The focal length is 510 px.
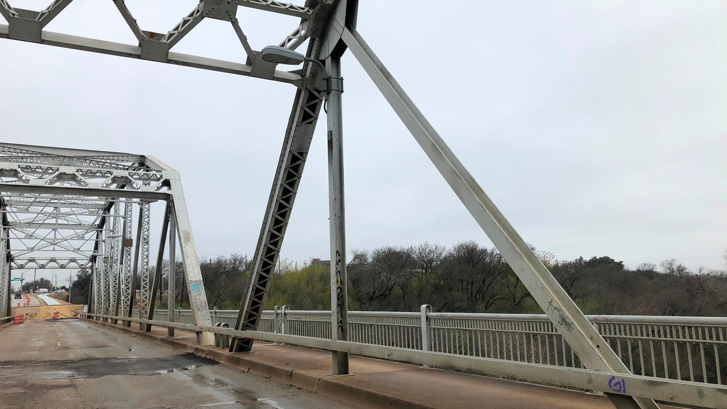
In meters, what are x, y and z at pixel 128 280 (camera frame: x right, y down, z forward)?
(-14.38, 4.65, 30.89)

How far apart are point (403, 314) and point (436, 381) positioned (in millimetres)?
2494

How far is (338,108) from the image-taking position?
7.96m

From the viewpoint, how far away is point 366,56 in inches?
271

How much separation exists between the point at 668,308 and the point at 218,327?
32.2m

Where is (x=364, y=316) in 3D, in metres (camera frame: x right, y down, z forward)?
(0.01, 2.39, 10.84)

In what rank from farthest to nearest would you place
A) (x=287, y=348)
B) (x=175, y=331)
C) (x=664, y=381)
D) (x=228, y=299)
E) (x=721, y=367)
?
(x=228, y=299) > (x=175, y=331) > (x=721, y=367) > (x=287, y=348) > (x=664, y=381)

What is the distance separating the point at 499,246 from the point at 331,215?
3.58 m

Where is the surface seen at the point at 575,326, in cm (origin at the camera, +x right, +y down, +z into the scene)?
(165, 95, 394)

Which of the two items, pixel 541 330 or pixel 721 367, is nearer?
pixel 541 330

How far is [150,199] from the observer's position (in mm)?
20156

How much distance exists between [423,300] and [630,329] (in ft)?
127

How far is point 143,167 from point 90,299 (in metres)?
49.1

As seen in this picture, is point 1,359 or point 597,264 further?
point 597,264

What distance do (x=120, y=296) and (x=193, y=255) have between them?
2462cm

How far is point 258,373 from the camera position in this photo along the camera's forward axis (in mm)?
9414

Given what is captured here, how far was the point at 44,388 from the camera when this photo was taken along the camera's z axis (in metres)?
8.43

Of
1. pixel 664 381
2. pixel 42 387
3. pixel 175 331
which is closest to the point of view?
pixel 664 381

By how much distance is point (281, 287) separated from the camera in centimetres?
5216

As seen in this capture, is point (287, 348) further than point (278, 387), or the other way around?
point (287, 348)

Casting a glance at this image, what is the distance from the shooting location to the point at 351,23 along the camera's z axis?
7684 millimetres

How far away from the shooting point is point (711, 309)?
32938 mm

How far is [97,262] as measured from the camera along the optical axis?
55750 millimetres
